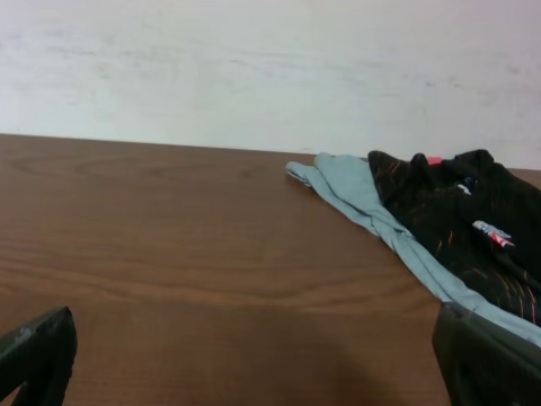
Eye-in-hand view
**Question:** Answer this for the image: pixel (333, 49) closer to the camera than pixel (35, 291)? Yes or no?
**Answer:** no

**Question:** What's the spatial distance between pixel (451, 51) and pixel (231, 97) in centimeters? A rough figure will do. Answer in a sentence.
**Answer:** I get 34 cm.

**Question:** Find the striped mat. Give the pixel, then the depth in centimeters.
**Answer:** I don't see the striped mat anywhere in the frame.

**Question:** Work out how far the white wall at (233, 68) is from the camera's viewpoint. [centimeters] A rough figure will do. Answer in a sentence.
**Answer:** The camera is 55 cm from the white wall at (233, 68).

